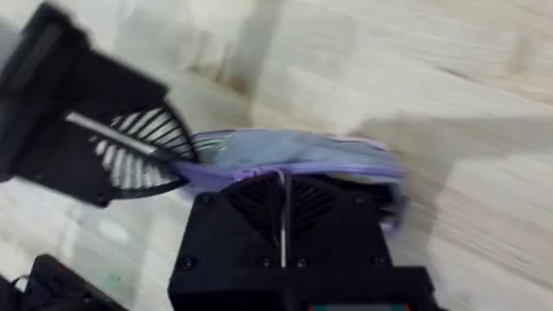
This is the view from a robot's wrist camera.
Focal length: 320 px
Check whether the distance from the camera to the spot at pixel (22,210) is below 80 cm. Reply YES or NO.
YES
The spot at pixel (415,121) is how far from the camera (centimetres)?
Close to 28.5 cm.
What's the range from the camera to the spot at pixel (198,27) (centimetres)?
About 34.7 cm.
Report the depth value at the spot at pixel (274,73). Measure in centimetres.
About 32.2 cm.
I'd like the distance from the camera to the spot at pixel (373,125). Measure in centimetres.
That's 29.5 cm.
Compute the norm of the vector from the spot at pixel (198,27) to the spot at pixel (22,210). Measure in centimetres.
They're about 34.7 cm apart.
